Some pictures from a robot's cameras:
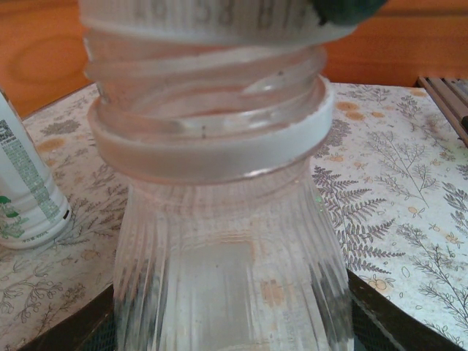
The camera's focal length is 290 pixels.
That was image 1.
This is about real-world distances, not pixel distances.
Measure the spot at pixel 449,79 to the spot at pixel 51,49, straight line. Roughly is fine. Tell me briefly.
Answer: Approximately 831 mm.
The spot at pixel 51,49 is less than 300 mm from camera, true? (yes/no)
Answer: no
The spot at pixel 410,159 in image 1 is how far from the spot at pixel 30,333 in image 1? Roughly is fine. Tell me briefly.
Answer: About 424 mm.
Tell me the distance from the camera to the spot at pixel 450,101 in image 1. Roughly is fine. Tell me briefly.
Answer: 497 mm, roughly.
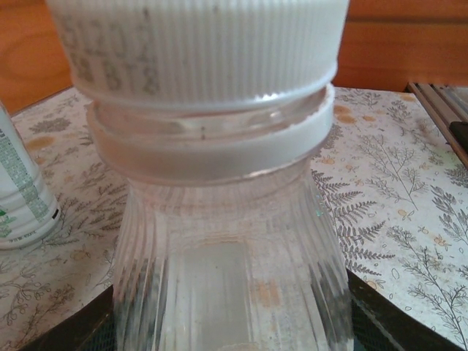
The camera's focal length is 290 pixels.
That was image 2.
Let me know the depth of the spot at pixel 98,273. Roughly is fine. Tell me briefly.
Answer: The camera is 237 mm from the spot at pixel 98,273.
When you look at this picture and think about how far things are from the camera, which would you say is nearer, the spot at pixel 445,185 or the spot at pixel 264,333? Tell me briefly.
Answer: Should be the spot at pixel 264,333.
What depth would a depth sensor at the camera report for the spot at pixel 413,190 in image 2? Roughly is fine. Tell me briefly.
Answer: I'd estimate 322 mm.
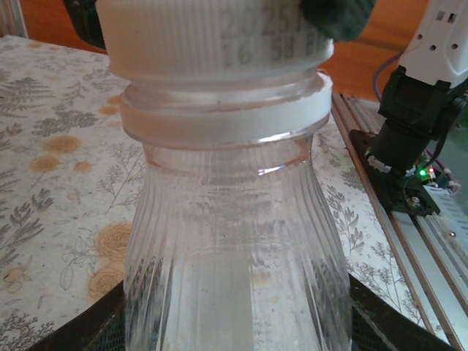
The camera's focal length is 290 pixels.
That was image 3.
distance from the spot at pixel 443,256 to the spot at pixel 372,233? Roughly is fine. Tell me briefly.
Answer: 73 mm
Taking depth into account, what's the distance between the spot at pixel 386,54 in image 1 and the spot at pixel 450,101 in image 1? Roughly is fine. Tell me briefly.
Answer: Looks like 164 mm.
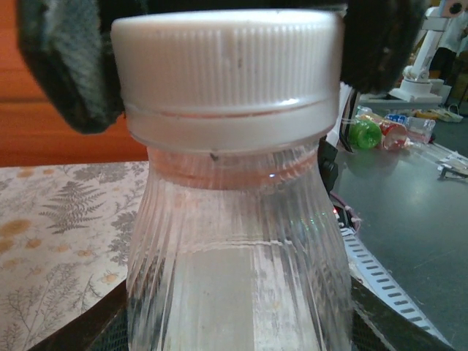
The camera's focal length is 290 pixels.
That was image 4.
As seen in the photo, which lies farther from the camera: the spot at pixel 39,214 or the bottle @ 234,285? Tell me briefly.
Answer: I'd go with the spot at pixel 39,214.
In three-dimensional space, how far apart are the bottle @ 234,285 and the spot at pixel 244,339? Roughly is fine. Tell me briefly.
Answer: 11 mm or so.
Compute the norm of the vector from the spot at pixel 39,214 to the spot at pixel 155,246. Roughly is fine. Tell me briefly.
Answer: Straight line: 480 mm.
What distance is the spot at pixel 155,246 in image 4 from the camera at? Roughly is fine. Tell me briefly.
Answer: The depth is 67 mm.
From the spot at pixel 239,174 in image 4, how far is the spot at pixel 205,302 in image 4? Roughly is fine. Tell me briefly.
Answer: Around 29 mm, point to point.
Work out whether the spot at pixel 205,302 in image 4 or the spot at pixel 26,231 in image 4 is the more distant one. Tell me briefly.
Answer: I think the spot at pixel 26,231 in image 4.
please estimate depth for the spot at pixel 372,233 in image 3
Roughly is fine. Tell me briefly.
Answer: 311 mm or so.
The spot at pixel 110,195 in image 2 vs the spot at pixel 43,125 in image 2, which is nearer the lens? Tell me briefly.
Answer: The spot at pixel 110,195 in image 2 sits closer.
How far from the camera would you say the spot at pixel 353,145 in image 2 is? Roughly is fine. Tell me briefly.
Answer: About 404 mm.
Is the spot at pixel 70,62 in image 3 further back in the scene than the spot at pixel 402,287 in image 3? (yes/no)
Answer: yes
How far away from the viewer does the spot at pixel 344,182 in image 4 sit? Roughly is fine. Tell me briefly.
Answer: That's 581 mm.
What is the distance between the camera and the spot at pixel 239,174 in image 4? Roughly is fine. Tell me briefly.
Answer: Around 62 mm.
